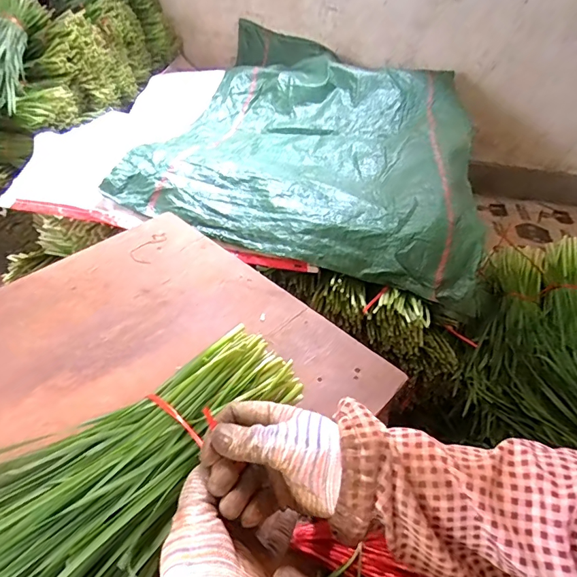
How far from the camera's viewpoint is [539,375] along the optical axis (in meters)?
0.823

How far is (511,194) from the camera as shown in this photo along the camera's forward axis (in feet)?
6.743

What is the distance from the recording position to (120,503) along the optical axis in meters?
0.332

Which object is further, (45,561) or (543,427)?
(543,427)

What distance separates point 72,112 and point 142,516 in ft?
3.319

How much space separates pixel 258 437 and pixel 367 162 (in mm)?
861

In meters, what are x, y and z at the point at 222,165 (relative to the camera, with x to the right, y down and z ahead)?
(-0.134, -0.248, 0.863)

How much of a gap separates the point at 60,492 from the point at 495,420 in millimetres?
740

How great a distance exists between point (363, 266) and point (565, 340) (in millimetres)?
467

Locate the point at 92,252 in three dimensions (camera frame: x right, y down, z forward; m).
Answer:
(-0.296, -0.055, 0.645)

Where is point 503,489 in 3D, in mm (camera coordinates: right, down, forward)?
(142, 133, 284)

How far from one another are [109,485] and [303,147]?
965mm

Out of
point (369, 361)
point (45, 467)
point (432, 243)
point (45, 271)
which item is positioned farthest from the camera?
point (432, 243)

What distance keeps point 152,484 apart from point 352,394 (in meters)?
0.239

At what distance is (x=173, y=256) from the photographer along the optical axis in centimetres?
65.0

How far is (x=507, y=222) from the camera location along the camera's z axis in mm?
1643

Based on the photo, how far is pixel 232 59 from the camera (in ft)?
4.794

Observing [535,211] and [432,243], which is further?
[535,211]

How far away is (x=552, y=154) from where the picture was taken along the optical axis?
68.10 inches

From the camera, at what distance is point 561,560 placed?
261 mm

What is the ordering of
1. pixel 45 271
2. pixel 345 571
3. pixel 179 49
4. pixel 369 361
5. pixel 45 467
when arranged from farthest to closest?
pixel 179 49, pixel 345 571, pixel 45 271, pixel 369 361, pixel 45 467

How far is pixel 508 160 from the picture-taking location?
1.905 meters

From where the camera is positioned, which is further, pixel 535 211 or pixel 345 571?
pixel 535 211
